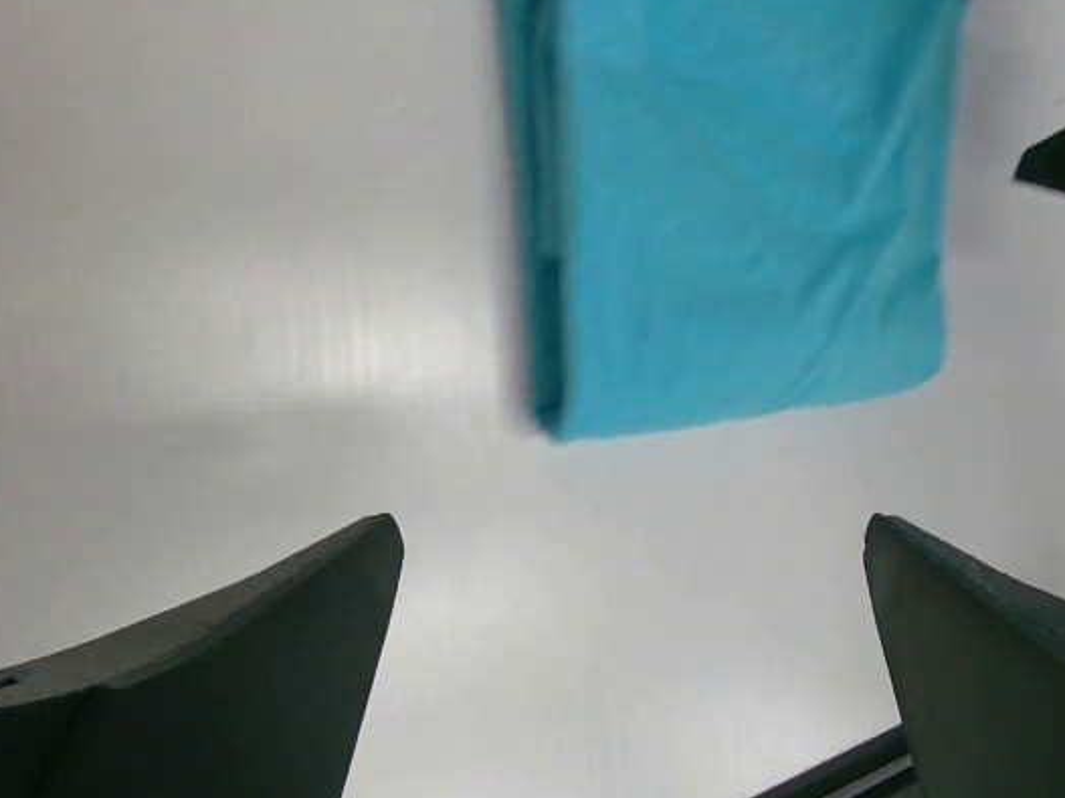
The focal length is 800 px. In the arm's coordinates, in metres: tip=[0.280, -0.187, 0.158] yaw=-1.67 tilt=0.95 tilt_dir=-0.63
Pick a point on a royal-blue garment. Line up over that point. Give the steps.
Royal-blue garment: at (734, 108)
Where the gripper would land: (375, 465)
Error right in the image ≈ 0.136 m
Error up in the image ≈ 0.133 m
Image right, in the arm's axes = (cos(yaw), sin(yaw)) = (cos(-1.67), sin(-1.67)) = (-0.099, -0.995)
Image up, in the arm's axes = (-sin(yaw), cos(yaw)) = (0.995, -0.099)
Move = error right × image right + error up × image up = 0.136 × (-0.099, -0.995) + 0.133 × (0.995, -0.099) = (0.119, -0.148) m
Target = tip + move = (0.280, -0.187) + (0.119, -0.148) = (0.399, -0.335) m
Length of the move = √(0.119² + (-0.148)²) = 0.190 m
Lined up before moving (within 0.02 m)? 0.190 ≥ 0.02, so no
